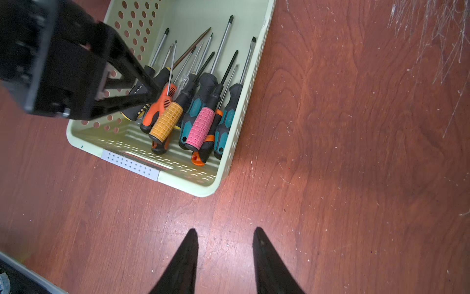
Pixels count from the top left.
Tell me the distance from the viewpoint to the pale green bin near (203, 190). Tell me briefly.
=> It's roughly 6.3 in from the lens.
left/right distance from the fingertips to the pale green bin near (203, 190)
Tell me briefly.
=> 1.0 in to the left, more or less.
